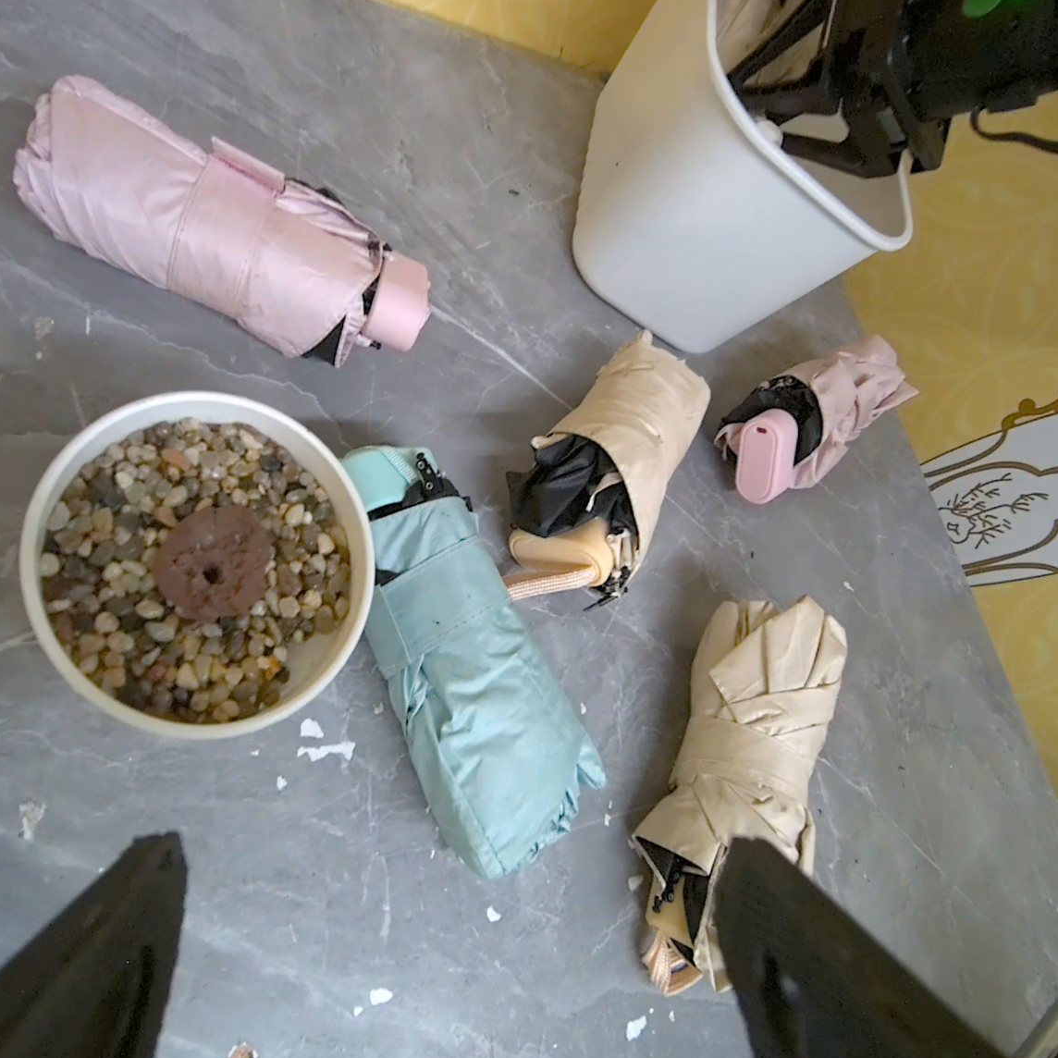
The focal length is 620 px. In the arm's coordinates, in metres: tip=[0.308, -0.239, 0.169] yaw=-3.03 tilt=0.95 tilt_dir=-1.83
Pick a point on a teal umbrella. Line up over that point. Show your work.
Teal umbrella: pixel (465, 675)
Spot straight below the gripper: (241, 826)
Offset right in the picture: about 0.069 m
Offset up in the picture: about 0.050 m
Picture right, in the arm's axes = (cos(yaw), sin(yaw)) = (cos(-3.03), sin(-3.03)) = (-0.994, -0.111)
Picture up, in the arm's axes = (-sin(yaw), cos(yaw)) = (0.111, -0.994)
Move = offset right * picture right + offset up * picture up = 0.069 * (-0.994, -0.111) + 0.050 * (0.111, -0.994) = (-0.063, -0.057) m
Target = tip + move = (0.308, -0.239) + (-0.063, -0.057) = (0.245, -0.296) m
Length of the move = sqrt((-0.063)^2 + (-0.057)^2) = 0.085 m
Lined up to begin with (within 0.02 m)? 0.085 >= 0.02, so no
